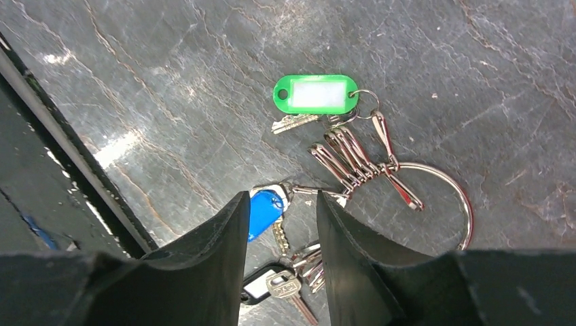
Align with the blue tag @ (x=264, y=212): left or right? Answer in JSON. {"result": "left"}
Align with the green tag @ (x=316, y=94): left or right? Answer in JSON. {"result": "right"}
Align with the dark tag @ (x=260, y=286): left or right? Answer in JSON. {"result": "left"}
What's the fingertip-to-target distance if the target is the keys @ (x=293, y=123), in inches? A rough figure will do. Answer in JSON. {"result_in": 2}
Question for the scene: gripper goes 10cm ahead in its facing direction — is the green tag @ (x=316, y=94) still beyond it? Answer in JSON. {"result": false}
